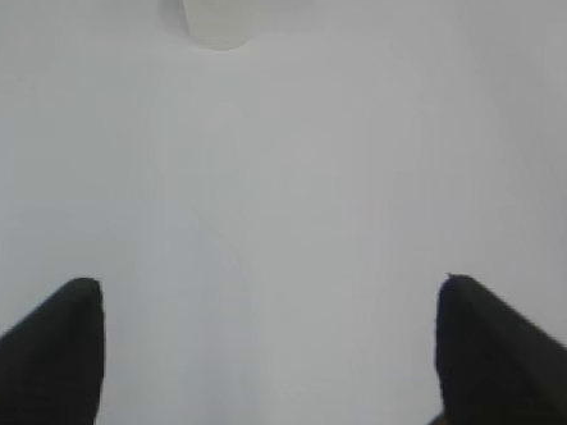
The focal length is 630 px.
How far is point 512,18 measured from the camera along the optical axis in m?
0.549

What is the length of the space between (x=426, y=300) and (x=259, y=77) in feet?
0.716

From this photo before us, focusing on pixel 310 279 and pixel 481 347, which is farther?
pixel 310 279

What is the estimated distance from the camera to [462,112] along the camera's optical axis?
482 millimetres

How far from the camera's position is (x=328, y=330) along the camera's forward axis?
377mm

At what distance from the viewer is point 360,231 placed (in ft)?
1.368

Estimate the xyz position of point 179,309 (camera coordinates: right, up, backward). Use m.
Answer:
(-0.062, -0.057, -0.380)

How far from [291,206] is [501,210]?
140 mm

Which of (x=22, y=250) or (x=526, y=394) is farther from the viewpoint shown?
(x=22, y=250)

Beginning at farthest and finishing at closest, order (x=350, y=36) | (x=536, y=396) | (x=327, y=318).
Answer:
(x=350, y=36) → (x=327, y=318) → (x=536, y=396)

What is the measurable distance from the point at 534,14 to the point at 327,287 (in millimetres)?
335

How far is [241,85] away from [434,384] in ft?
0.851

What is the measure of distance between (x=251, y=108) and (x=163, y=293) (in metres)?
0.164

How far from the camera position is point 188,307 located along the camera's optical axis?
38.1 centimetres

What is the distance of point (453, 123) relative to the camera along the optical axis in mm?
476

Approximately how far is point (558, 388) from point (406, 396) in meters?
0.290

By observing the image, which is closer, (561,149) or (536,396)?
(536,396)

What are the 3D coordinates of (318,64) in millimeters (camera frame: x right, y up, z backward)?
(28, 121, -507)

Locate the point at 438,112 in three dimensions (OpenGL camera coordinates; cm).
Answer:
(11.8, 7.7, -48.1)

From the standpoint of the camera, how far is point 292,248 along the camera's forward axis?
1.336ft

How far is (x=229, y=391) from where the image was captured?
0.355m

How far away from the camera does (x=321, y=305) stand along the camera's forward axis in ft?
1.267

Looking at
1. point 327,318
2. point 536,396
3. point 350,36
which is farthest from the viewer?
point 350,36
